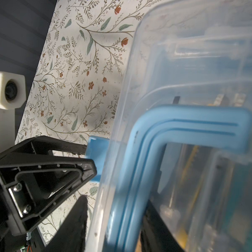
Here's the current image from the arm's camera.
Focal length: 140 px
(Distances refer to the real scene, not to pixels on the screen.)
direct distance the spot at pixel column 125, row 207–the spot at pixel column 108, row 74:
9.6 inches
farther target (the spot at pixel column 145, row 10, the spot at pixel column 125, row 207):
The spot at pixel column 145, row 10
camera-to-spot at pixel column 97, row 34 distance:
12.0 inches
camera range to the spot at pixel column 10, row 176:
4.5 inches
